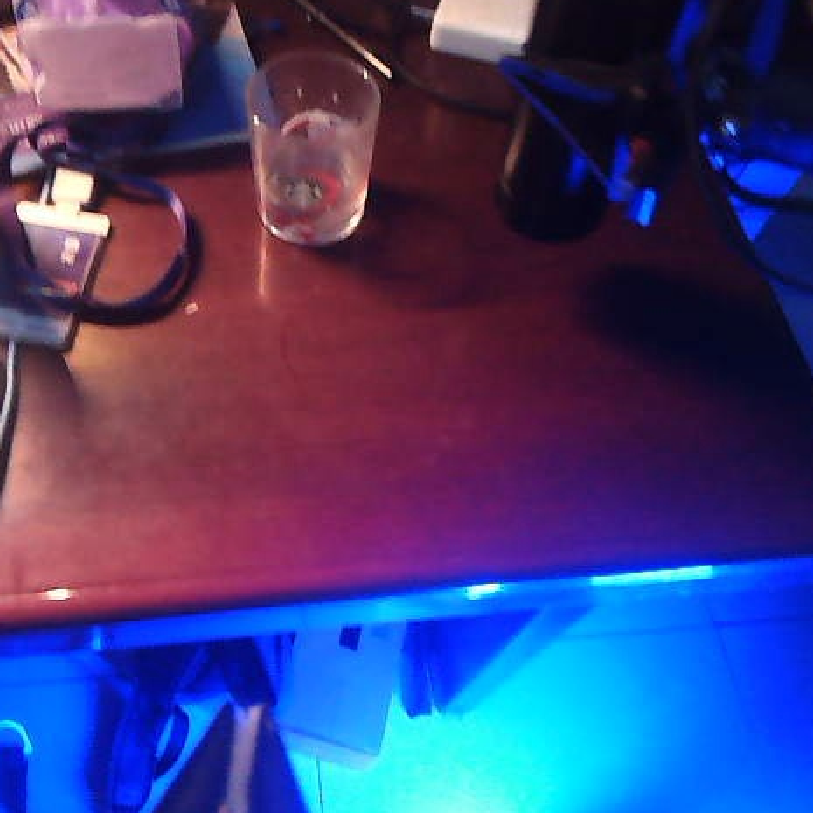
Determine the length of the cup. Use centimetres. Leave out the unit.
11.8

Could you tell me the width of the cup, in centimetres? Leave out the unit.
7.2

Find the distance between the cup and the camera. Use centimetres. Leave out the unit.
45.4

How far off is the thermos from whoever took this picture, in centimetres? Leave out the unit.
41.2

